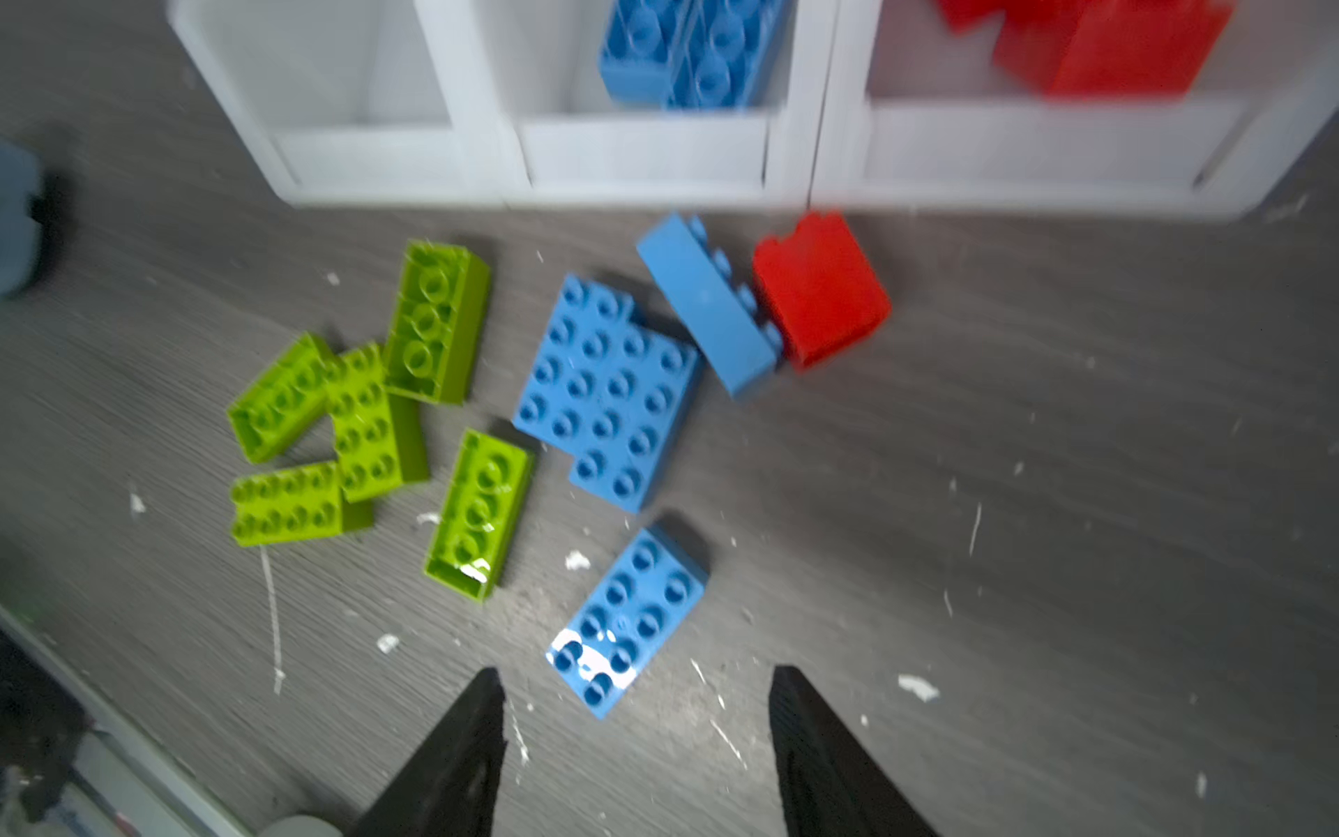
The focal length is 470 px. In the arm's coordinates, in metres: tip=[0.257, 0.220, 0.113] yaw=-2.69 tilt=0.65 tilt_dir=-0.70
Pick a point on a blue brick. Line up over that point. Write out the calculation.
Blue brick: at (653, 585)
Where the gripper would land: (703, 595)
Error right in the picture ~ -0.019 m
Error up in the picture ~ 0.002 m
Picture right, in the arm's axes = (cos(yaw), sin(yaw)) = (cos(-2.69), sin(-2.69)) = (-0.900, -0.436)
Picture up, in the arm's axes = (-sin(yaw), cos(yaw)) = (0.436, -0.900)
Move = error right * picture right + error up * picture up = -0.019 * (-0.900, -0.436) + 0.002 * (0.436, -0.900) = (0.018, 0.006) m
Goal = tip + move = (0.257, 0.220) + (0.018, 0.006) = (0.275, 0.226) m
Length of the move = sqrt(0.018**2 + 0.006**2) = 0.019 m
Lined up before the move (within 0.02 m)? 0.019 < 0.02, so yes
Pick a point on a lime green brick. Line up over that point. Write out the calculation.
Lime green brick: at (490, 480)
Where the gripper would land: (703, 595)
Error right in the picture ~ -0.096 m
Error up in the picture ~ 0.039 m
Picture right, in the arm's axes = (cos(yaw), sin(yaw)) = (cos(-2.69), sin(-2.69)) = (-0.900, -0.436)
Picture up, in the arm's axes = (-sin(yaw), cos(yaw)) = (0.436, -0.900)
Move = error right * picture right + error up * picture up = -0.096 * (-0.900, -0.436) + 0.039 * (0.436, -0.900) = (0.103, 0.007) m
Goal = tip + move = (0.257, 0.220) + (0.103, 0.007) = (0.360, 0.227) m
Length of the move = sqrt(0.103**2 + 0.007**2) = 0.103 m
Lined up before the move (within 0.02 m)? 0.103 >= 0.02, so no
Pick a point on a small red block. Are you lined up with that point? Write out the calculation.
Small red block: at (820, 289)
Where the gripper would land: (703, 595)
Error right in the picture ~ 0.043 m
Error up in the picture ~ 0.098 m
Picture right, in the arm's axes = (cos(yaw), sin(yaw)) = (cos(-2.69), sin(-2.69)) = (-0.900, -0.436)
Picture up, in the arm's axes = (-sin(yaw), cos(yaw)) = (0.436, -0.900)
Move = error right * picture right + error up * picture up = 0.043 * (-0.900, -0.436) + 0.098 * (0.436, -0.900) = (0.004, -0.107) m
Goal = tip + move = (0.257, 0.220) + (0.004, -0.107) = (0.261, 0.113) m
Length of the move = sqrt(0.004**2 + (-0.107)**2) = 0.107 m
Lined up (within 0.02 m)? 0.107 >= 0.02, so no
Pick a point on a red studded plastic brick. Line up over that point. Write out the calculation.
Red studded plastic brick: at (1109, 47)
Where the gripper would land: (703, 595)
Error right in the picture ~ 0.114 m
Error up in the picture ~ 0.143 m
Picture right, in the arm's axes = (cos(yaw), sin(yaw)) = (cos(-2.69), sin(-2.69)) = (-0.900, -0.436)
Picture up, in the arm's axes = (-sin(yaw), cos(yaw)) = (0.436, -0.900)
Move = error right * picture right + error up * picture up = 0.114 * (-0.900, -0.436) + 0.143 * (0.436, -0.900) = (-0.040, -0.178) m
Goal = tip + move = (0.257, 0.220) + (-0.040, -0.178) = (0.217, 0.042) m
Length of the move = sqrt((-0.040)**2 + (-0.178)**2) = 0.182 m
Lined up before the move (within 0.02 m)? 0.182 >= 0.02, so no
